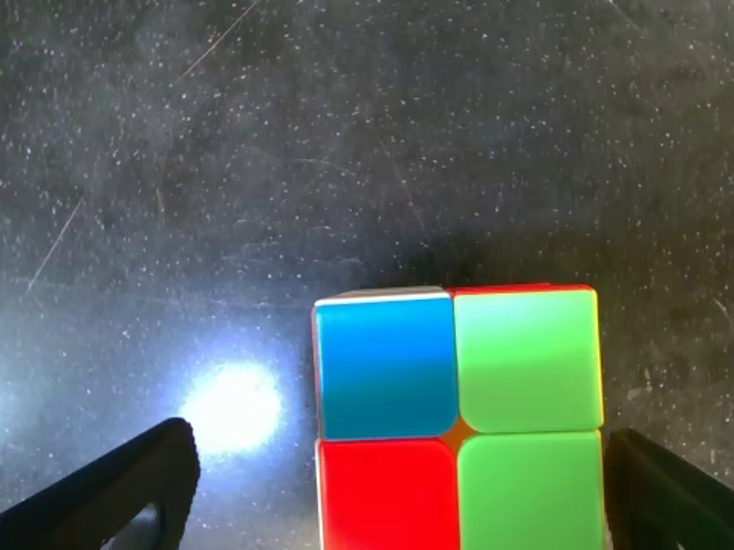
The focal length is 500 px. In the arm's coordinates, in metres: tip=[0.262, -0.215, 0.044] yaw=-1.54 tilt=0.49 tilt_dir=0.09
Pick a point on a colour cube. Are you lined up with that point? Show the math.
Colour cube: at (457, 373)
Where the gripper would land: (401, 433)
Gap right in the image ~ 0.010 m
Gap up in the image ~ 0.015 m
Image right, in the arm's axes = (cos(yaw), sin(yaw)) = (cos(-1.54), sin(-1.54)) = (0.031, -1.000)
Image up, in the arm's axes = (-sin(yaw), cos(yaw)) = (1.000, 0.031)
Move = gap right * image right + gap up * image up = 0.010 * (0.031, -1.000) + 0.015 * (1.000, 0.031) = (0.015, -0.010) m
New position = tip + move = (0.262, -0.215) + (0.015, -0.010) = (0.277, -0.225) m
Distance to move = sqrt(0.015**2 + (-0.010)**2) = 0.018 m
Lined up (within 0.02 m)? 0.018 < 0.02, so yes
